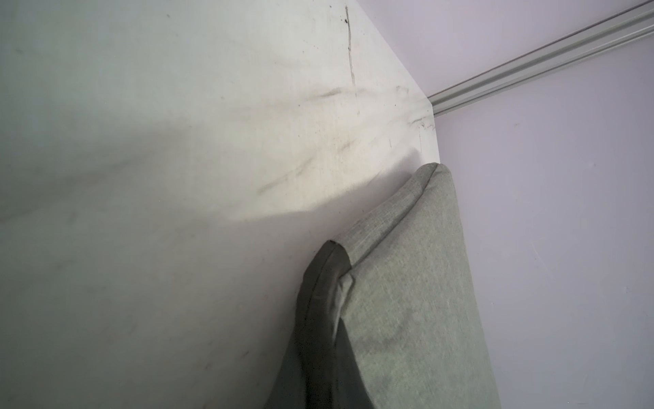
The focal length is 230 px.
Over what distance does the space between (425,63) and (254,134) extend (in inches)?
14.90

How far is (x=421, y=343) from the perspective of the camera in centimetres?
13.3

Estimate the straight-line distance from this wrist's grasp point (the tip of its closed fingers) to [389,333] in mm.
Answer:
41

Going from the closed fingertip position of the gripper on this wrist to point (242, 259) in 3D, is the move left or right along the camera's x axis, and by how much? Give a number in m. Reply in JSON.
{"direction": "left", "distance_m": 0.032}

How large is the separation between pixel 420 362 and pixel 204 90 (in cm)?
16.5

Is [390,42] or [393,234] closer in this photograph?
[393,234]

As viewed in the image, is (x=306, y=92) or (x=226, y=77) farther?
(x=306, y=92)

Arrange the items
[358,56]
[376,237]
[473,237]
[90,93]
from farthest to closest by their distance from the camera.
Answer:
1. [473,237]
2. [358,56]
3. [376,237]
4. [90,93]

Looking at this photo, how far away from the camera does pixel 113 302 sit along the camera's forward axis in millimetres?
60

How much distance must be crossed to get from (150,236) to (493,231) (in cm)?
49.2

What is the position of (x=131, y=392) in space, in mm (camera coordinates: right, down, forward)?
(-51, 47, 61)

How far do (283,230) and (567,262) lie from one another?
46.7 centimetres

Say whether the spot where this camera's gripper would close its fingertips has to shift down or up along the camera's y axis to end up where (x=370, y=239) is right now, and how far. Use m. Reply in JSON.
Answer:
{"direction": "up", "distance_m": 0.032}

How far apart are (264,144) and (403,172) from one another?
17.0 centimetres

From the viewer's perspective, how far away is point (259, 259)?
0.314 ft

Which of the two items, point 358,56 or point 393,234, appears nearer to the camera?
point 393,234

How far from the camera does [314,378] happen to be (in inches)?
2.55

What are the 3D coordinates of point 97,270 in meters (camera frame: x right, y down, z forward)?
(-0.058, 0.016, 0.059)

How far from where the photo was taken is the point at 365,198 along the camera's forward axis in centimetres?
16.5

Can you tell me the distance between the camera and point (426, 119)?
0.361 metres

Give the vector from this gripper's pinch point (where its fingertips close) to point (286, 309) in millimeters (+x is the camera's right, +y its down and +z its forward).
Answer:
(-17, -5, 8)

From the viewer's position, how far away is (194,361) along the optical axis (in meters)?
0.073

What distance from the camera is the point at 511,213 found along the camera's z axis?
0.393 metres

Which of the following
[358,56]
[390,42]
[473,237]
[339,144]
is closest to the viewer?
[339,144]

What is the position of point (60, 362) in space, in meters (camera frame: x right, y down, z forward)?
(-0.060, 0.034, 0.052)

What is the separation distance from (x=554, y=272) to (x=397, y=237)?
39.9 centimetres

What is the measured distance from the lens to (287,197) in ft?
0.366
